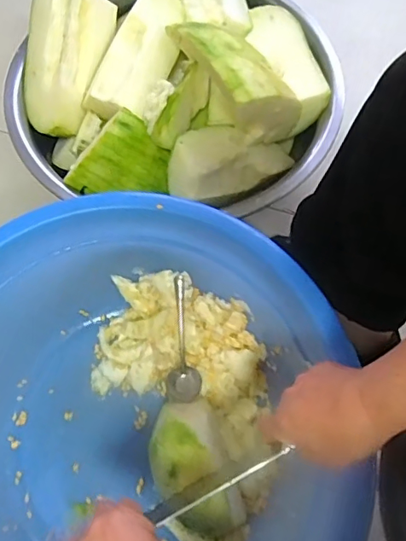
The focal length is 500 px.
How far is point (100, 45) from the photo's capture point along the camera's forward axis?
0.731m

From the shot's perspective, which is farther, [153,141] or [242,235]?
[153,141]

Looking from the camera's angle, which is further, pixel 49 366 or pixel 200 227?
pixel 49 366

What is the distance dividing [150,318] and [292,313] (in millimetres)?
207

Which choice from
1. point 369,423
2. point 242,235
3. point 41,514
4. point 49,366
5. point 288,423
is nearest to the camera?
point 369,423

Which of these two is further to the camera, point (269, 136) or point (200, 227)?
point (269, 136)

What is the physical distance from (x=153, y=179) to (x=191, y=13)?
0.279 metres

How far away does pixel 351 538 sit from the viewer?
1.568ft

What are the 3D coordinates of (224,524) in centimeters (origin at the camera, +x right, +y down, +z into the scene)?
(2.2, 26.5, 55.5)

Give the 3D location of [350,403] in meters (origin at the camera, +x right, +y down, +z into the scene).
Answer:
(0.111, 0.099, 0.397)

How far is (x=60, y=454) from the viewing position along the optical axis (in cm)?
67.5

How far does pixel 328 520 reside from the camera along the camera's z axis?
49.4 cm

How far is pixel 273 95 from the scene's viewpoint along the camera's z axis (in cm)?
59.5

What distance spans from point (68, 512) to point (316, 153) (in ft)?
1.848

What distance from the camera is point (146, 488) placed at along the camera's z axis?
66.0 cm

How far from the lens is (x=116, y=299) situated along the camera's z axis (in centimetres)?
71.7

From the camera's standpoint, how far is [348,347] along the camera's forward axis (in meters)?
0.529

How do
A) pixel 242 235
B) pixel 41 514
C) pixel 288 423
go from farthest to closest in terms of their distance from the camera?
1. pixel 41 514
2. pixel 242 235
3. pixel 288 423

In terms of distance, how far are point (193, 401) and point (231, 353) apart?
0.078 meters

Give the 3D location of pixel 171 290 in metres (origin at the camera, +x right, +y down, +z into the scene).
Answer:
(-0.043, 0.026, 0.679)

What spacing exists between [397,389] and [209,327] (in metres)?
0.330

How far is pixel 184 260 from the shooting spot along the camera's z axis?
0.653 meters

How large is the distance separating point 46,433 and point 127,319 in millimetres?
183
